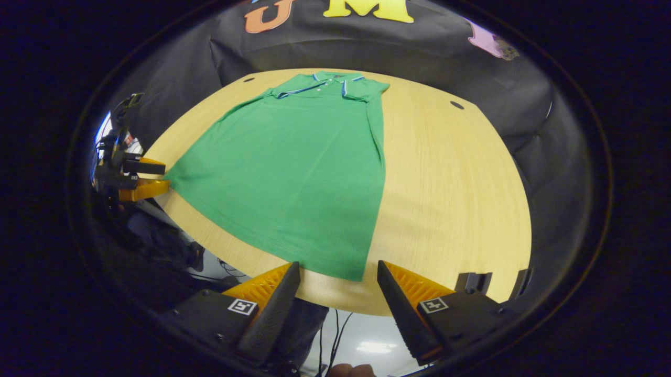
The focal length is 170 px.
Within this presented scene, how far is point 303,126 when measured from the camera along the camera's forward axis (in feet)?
0.900

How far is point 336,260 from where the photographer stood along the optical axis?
0.160 meters

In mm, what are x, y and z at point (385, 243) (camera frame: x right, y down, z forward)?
(53, 62, 169)

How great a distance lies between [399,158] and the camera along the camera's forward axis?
235mm

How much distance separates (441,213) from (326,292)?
17.3cm

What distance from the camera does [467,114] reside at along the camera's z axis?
1.151 ft

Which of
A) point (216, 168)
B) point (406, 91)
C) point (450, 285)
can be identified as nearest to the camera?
point (450, 285)

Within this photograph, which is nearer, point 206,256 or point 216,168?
point 216,168

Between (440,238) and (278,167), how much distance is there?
237 millimetres

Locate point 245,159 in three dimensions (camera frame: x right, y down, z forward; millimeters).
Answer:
(-144, -60, 233)

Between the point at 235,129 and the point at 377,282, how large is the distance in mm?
380

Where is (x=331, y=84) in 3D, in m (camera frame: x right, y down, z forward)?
(-0.013, -0.356, 0.390)

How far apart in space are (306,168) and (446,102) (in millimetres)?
518

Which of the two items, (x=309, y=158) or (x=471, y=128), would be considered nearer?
(x=309, y=158)

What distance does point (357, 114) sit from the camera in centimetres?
29.7

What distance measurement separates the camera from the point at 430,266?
15.2 cm

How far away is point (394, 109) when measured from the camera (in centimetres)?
31.8

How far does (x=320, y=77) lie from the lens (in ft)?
1.403

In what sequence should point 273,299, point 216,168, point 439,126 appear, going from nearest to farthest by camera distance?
1. point 273,299
2. point 216,168
3. point 439,126

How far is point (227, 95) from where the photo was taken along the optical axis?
0.419m

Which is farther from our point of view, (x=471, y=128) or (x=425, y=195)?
(x=471, y=128)

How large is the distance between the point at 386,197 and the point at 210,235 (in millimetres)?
236

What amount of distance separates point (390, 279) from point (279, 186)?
0.174 meters
